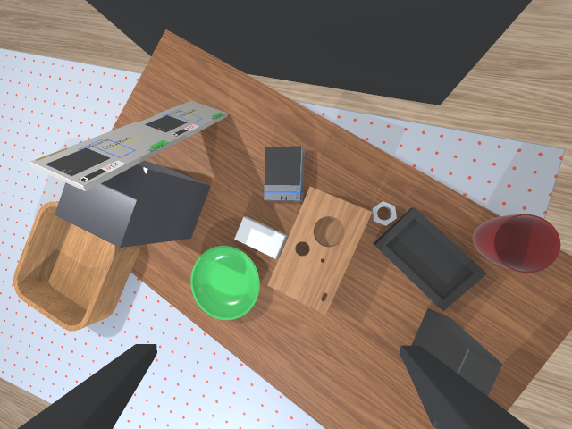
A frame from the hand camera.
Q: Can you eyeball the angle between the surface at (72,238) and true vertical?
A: approximately 90°
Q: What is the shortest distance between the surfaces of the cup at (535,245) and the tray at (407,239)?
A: approximately 1 centimeter
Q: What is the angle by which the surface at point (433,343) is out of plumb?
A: approximately 0°
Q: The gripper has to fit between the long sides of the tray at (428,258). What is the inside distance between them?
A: approximately 4 centimeters
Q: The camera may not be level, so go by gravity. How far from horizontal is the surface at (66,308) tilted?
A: approximately 90°
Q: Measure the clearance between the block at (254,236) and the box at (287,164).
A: approximately 3 centimeters
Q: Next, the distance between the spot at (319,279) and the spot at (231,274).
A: approximately 13 centimeters
